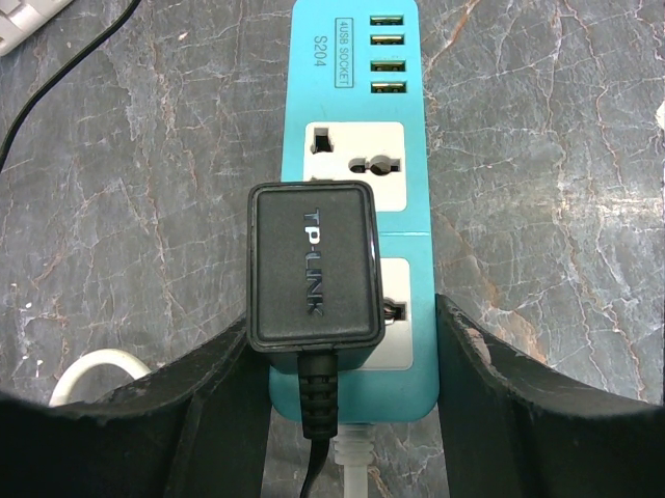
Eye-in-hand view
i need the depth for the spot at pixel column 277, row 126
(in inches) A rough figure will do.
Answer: 9 in
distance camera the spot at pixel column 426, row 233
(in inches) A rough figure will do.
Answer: 5 in
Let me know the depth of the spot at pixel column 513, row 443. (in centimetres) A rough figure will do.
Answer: 7 cm
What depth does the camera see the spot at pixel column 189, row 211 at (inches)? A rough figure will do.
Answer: 9 in
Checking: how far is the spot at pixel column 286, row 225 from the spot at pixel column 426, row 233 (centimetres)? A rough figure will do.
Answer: 6 cm
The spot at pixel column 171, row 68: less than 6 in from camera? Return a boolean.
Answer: false
